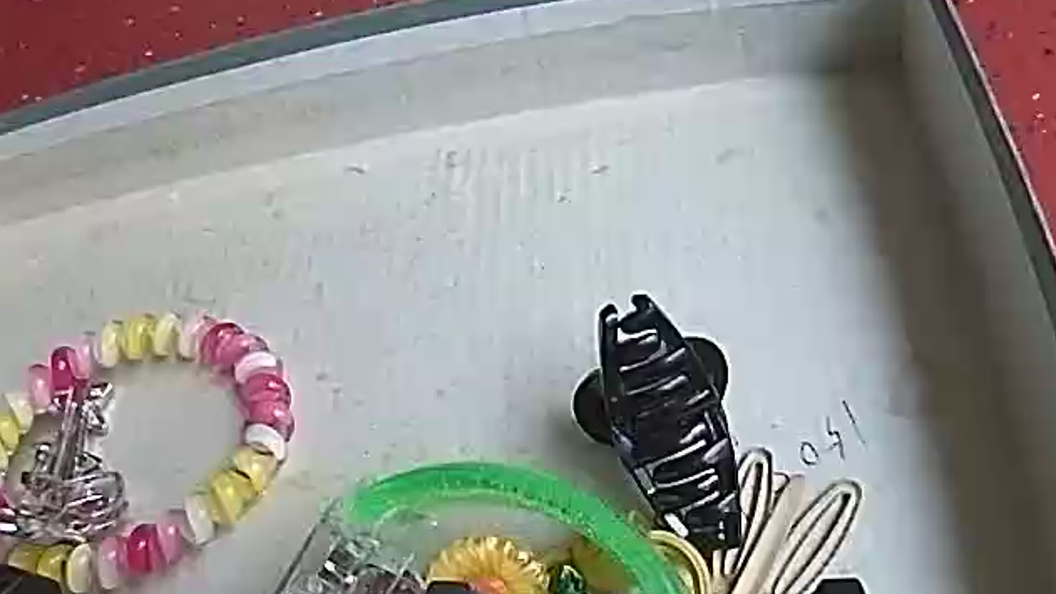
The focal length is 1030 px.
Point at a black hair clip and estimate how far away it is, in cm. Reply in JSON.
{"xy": [650, 400], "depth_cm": 15.8}
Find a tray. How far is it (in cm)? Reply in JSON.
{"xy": [770, 136], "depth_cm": 21.8}
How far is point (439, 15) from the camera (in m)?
0.215
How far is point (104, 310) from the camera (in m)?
0.225
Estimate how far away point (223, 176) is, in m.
0.243
